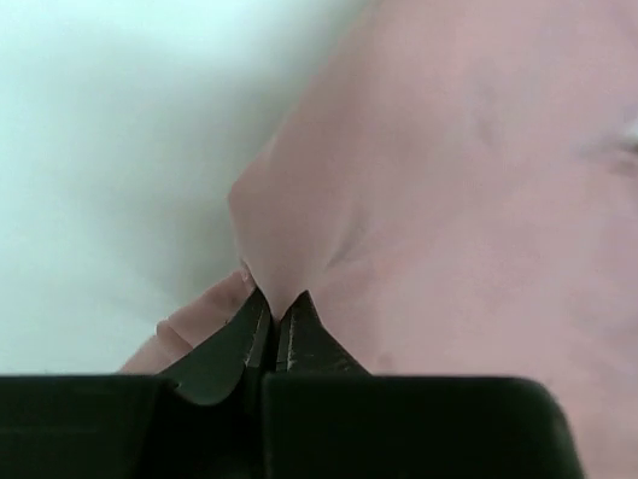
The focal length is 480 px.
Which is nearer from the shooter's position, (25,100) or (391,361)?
(25,100)

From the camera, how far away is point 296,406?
3.4 cm

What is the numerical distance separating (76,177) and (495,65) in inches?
9.27

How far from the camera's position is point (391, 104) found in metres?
0.239

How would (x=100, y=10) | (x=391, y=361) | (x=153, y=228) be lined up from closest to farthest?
(x=100, y=10), (x=153, y=228), (x=391, y=361)

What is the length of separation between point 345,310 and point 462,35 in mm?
165

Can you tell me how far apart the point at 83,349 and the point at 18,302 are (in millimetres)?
53

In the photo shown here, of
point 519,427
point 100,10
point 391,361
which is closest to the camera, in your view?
point 519,427

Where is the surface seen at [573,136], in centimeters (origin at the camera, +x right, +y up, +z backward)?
(14.4, 5.8, -27.3)

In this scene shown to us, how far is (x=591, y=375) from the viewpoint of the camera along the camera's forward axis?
0.344m

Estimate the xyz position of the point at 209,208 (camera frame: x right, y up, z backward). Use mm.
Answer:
(-64, 18, -274)

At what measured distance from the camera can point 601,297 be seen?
0.322 m

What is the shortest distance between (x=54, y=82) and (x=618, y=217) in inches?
13.28

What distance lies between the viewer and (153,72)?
247 millimetres

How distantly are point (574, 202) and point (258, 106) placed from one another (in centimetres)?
19.8

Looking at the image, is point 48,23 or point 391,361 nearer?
point 48,23

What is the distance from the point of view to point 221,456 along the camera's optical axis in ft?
0.179

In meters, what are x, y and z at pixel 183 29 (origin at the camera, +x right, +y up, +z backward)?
(-0.069, 0.108, -0.240)

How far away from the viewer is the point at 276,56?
0.248 meters

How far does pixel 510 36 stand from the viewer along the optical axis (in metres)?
0.239

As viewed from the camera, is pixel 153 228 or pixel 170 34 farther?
pixel 153 228

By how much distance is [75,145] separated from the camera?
0.258 m

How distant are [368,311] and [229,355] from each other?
21.6 centimetres
